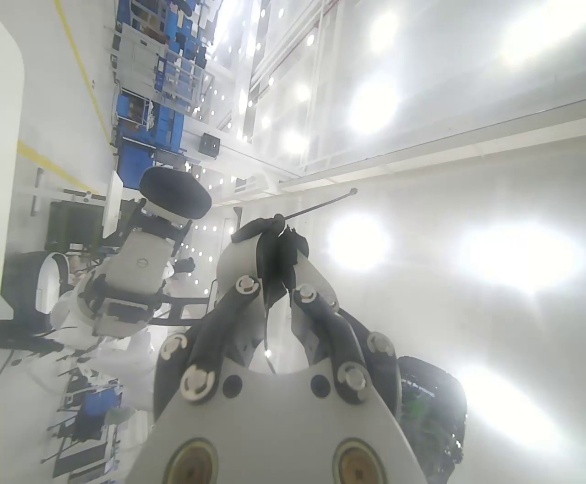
Is the separation between the spot at pixel 371,165 and the camera under 7 ft? No
Depth of the spot at pixel 405,123 minus depth of the spot at pixel 484,470? 3.2 ft
Who's farther from the camera here, the spot at pixel 438,201 or the spot at pixel 103,93? The spot at pixel 103,93
How far from the spot at pixel 405,123 is the spot at pixel 438,201? 4.5 ft
Tell me the distance between the camera and the spot at pixel 466,369. 8.0 ft
